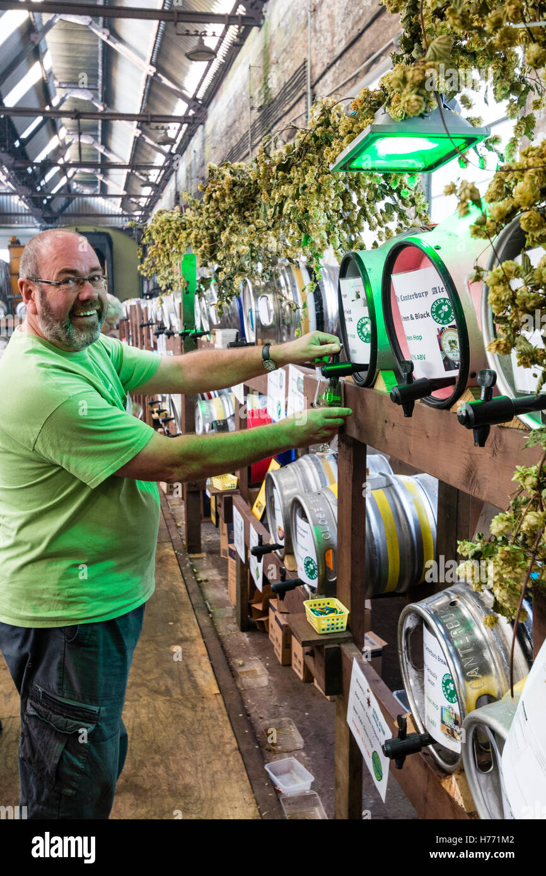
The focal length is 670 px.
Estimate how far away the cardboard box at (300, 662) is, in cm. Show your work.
Opposite edges: (292, 635), (307, 682)
Real size ≈ 15.7 cm
Size in pixels = sqrt((307 - 292)^2 + (682 - 635)^2) = 49 px
Depth = focal length * real size / size in pixels = 670 * 15.7 / 49 = 214.7 cm
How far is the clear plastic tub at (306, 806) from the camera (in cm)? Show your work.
Opposite edges: (281, 804), (323, 804)
Real size ≈ 15.3 cm
Size in pixels = 323 - 281 = 42 px
Depth = focal length * real size / size in pixels = 670 * 15.3 / 42 = 244.1 cm
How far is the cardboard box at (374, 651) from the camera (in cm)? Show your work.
Opposite edges: (369, 631), (380, 676)
Real size ≈ 16.4 cm
Size in pixels = sqrt((380 - 369)^2 + (676 - 631)^2) = 46 px
Depth = focal length * real size / size in pixels = 670 * 16.4 / 46 = 238.9 cm
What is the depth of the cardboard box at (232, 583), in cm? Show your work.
Opposite edges: (231, 558), (231, 604)
Real size ≈ 27.5 cm
Size in pixels = 604 - 558 = 46 px
Depth = focal length * real size / size in pixels = 670 * 27.5 / 46 = 400.5 cm
